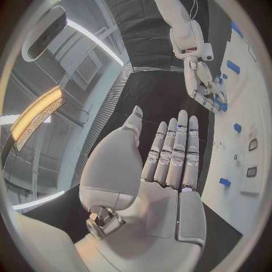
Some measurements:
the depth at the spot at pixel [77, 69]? Its depth is about 121 centimetres.
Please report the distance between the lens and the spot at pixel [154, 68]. It's roughly 115 centimetres from the lens.
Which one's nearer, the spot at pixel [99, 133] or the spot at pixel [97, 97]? I'd say the spot at pixel [99, 133].
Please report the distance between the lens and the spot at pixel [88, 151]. Depth: 125 centimetres.
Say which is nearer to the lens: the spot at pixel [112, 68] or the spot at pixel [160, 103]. The spot at pixel [160, 103] is in front.
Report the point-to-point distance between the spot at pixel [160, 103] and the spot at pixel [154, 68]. I'd say 70 centimetres.
